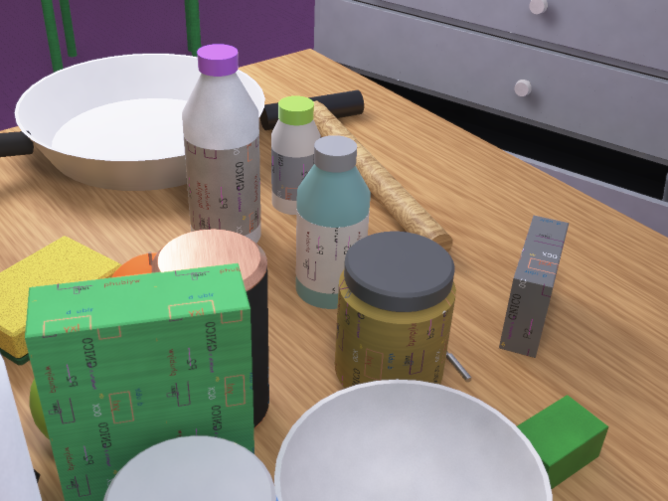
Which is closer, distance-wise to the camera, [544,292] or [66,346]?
[66,346]

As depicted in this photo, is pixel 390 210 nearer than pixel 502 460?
No

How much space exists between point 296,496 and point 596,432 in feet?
0.611

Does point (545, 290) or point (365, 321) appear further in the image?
point (545, 290)

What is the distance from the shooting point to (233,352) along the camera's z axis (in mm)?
363

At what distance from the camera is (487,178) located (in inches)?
31.15

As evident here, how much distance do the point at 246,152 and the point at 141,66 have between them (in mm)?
327

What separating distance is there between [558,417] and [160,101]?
0.576 meters

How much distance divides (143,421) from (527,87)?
1088mm

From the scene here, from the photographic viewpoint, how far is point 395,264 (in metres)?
0.507

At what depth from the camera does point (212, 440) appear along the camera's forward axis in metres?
0.377

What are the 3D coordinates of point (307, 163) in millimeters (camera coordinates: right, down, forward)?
(-23, -75, 699)

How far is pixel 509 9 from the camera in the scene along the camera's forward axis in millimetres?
1310

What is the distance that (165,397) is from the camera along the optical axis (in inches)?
14.53

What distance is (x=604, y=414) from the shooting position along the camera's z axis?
0.545 m

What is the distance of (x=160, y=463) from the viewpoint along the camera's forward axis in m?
0.365

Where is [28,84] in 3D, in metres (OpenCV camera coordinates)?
(-0.909, -0.492, 2.414)
